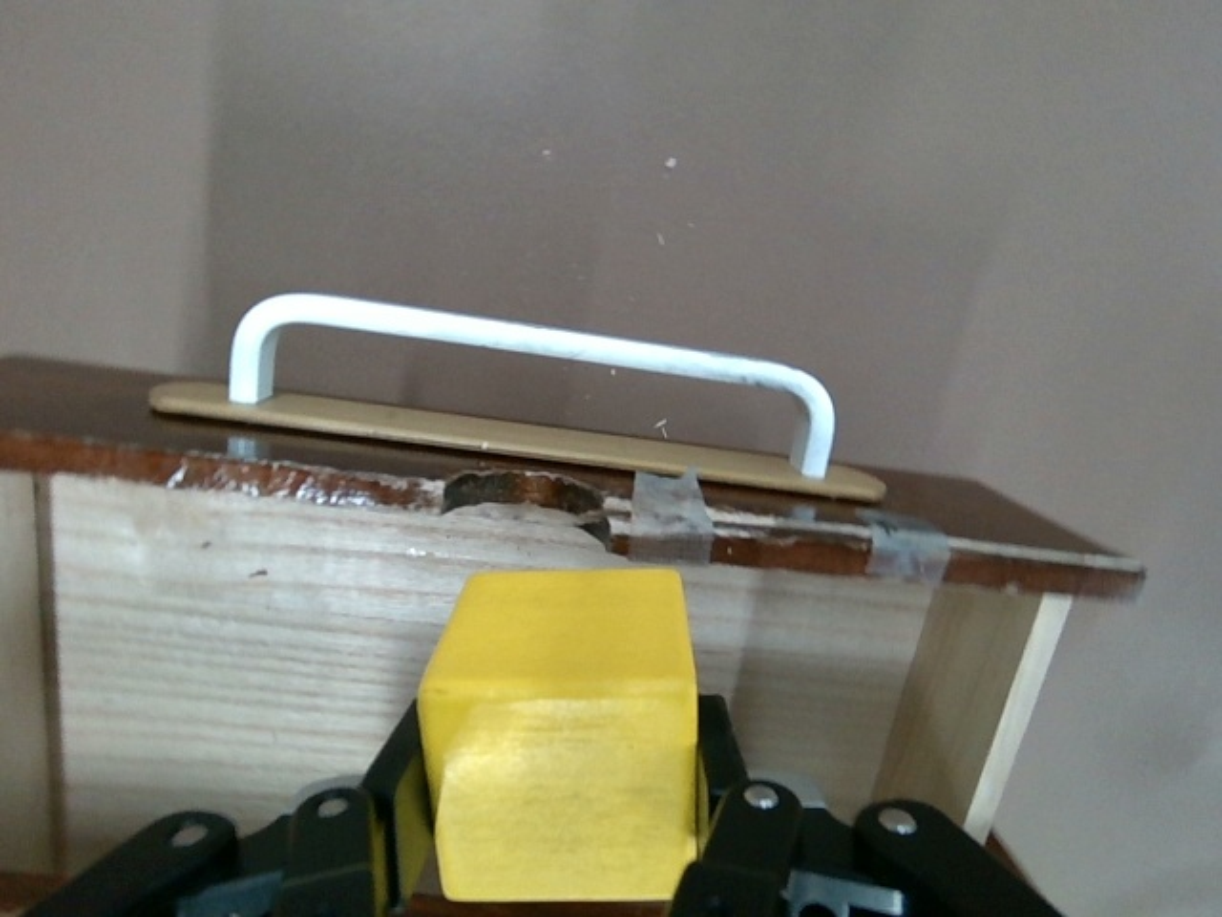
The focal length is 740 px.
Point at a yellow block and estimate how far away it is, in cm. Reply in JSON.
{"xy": [558, 688], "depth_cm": 12.9}
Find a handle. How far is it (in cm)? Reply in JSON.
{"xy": [252, 358], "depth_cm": 19.0}
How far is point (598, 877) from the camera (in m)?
0.136
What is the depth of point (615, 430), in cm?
36.3
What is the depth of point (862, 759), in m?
0.282
